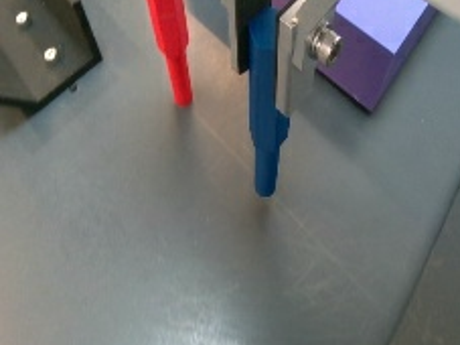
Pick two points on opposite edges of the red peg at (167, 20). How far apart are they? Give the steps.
Physical size ≈ 2.0 cm
Edges: (152, 23), (184, 18)
Size in pixels = √((184 − 152)² + (23 − 18)²) = 32 px
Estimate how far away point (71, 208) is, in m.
0.219
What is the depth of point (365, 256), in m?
0.210
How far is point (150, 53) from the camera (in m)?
0.282
